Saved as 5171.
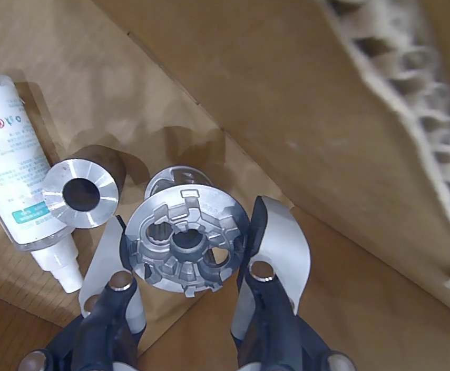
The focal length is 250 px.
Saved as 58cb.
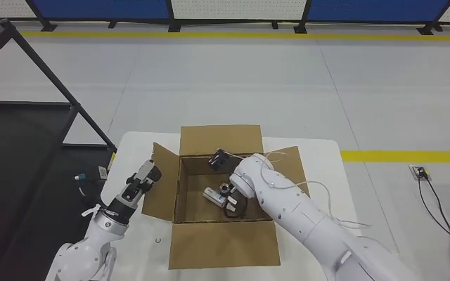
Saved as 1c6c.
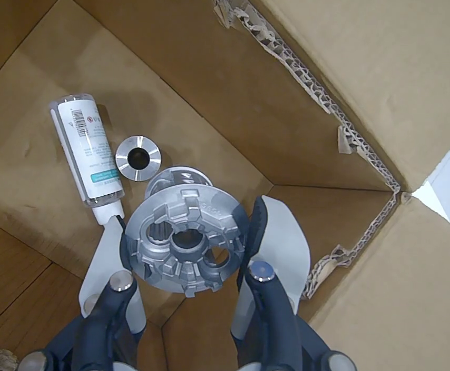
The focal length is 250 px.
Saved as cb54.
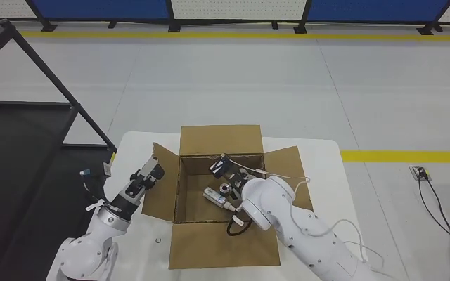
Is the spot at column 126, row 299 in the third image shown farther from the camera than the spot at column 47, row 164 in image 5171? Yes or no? No.
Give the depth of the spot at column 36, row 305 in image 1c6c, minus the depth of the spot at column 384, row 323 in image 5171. 0.055 meters.
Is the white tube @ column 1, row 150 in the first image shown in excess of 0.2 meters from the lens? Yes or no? No.
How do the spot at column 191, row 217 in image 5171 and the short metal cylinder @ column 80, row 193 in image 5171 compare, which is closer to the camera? The spot at column 191, row 217 in image 5171.
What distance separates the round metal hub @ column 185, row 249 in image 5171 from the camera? 0.102 meters.
